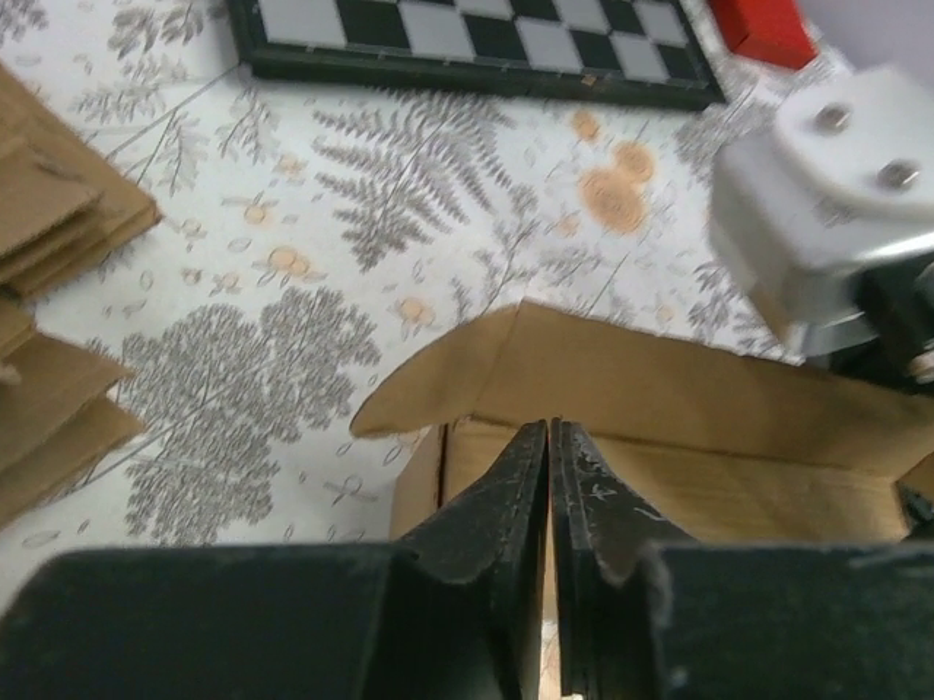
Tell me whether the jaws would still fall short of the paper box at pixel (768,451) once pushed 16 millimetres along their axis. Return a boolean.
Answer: True
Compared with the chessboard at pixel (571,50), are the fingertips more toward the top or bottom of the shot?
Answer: Bottom
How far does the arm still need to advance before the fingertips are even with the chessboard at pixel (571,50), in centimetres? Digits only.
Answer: 31.3
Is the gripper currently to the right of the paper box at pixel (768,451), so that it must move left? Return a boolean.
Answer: False
